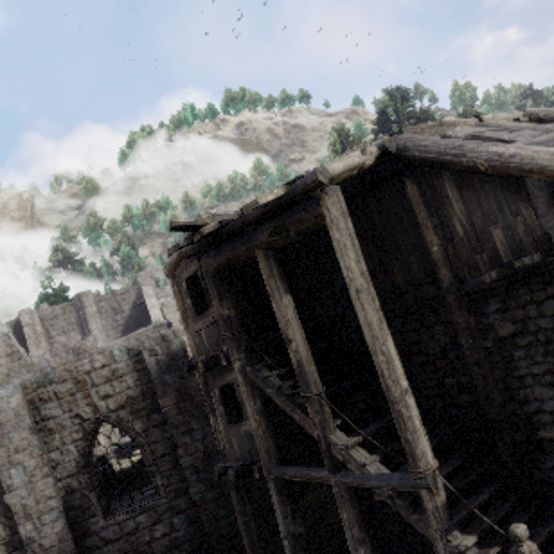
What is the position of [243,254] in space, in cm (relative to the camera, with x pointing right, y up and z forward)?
(-65, 44, 1207)

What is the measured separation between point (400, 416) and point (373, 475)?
1620 millimetres

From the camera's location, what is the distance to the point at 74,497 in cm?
1811

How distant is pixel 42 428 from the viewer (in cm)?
1820

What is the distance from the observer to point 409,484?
31.5ft

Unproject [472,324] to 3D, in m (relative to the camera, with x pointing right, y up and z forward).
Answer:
(3.71, -0.92, 10.60)

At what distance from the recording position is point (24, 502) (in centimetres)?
1754

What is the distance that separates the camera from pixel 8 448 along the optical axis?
17.7m

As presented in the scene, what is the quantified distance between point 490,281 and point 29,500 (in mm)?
15015

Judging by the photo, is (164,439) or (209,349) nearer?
(209,349)

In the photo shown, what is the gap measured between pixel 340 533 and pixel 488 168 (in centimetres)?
1126

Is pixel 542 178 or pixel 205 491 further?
pixel 205 491

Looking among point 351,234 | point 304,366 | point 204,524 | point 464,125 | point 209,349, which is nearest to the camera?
point 351,234

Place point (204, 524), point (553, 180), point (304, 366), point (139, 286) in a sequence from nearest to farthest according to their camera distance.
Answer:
point (553, 180)
point (304, 366)
point (204, 524)
point (139, 286)

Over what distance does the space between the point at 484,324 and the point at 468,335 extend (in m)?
0.38

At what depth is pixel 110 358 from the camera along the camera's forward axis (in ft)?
61.6

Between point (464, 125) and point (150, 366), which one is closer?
point (464, 125)

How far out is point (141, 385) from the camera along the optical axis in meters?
18.8

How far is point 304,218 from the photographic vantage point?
10.3 metres

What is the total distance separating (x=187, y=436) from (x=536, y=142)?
13495 millimetres

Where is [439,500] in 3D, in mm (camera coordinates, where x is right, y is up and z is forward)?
(2743, -3757, 9335)

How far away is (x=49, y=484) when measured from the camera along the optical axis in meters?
17.7

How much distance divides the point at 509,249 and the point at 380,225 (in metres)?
2.93
